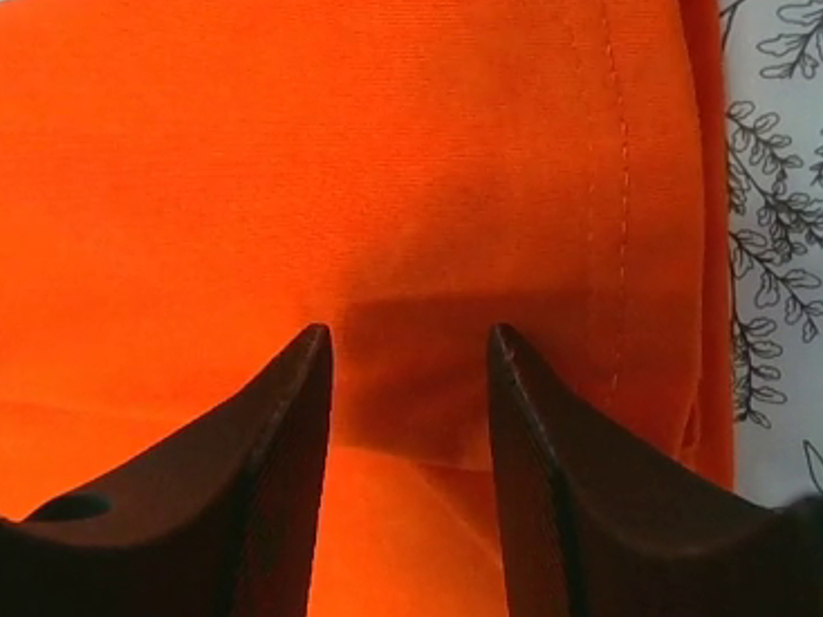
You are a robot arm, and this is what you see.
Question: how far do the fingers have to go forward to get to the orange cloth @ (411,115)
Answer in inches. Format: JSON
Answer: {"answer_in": 1.0}

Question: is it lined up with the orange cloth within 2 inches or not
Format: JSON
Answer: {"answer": true}

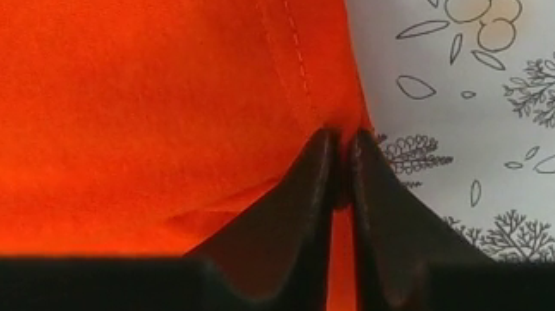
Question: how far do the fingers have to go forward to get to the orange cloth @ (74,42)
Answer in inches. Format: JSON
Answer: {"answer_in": 0.8}

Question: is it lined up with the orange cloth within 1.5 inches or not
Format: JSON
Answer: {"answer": false}

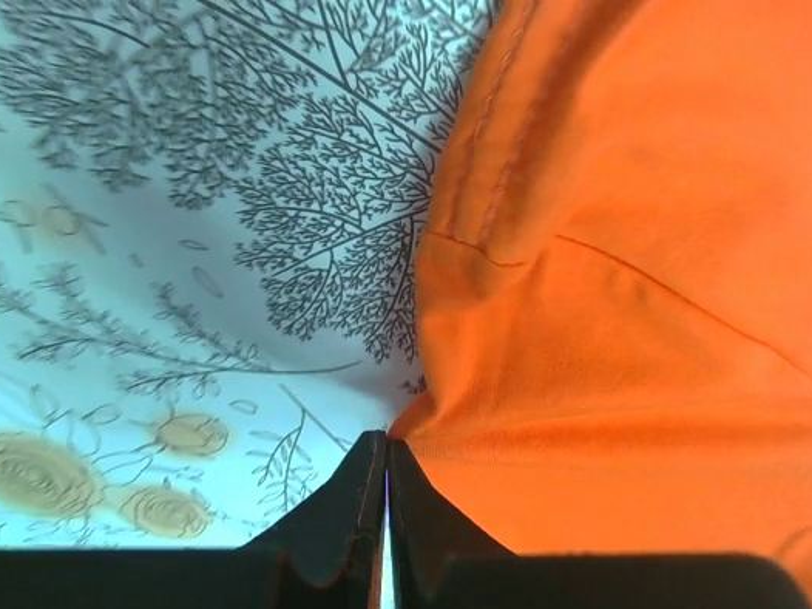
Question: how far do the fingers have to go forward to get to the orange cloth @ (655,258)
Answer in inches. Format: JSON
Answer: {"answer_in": 1.0}

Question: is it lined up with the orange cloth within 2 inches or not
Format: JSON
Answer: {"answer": false}

